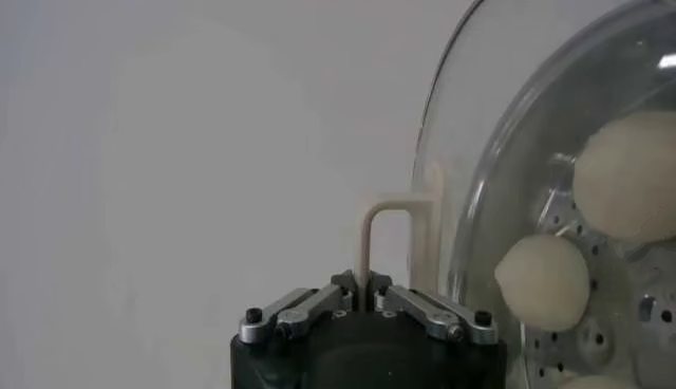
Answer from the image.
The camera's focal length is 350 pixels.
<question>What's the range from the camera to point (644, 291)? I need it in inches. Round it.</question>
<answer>9 in</answer>
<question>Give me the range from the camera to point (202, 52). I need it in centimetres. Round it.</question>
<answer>46 cm</answer>
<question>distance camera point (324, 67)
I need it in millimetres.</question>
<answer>450 mm</answer>
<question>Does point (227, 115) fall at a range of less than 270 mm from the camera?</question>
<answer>no</answer>
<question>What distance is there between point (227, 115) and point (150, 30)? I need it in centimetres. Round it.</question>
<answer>16 cm</answer>
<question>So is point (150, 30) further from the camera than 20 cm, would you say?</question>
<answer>yes</answer>
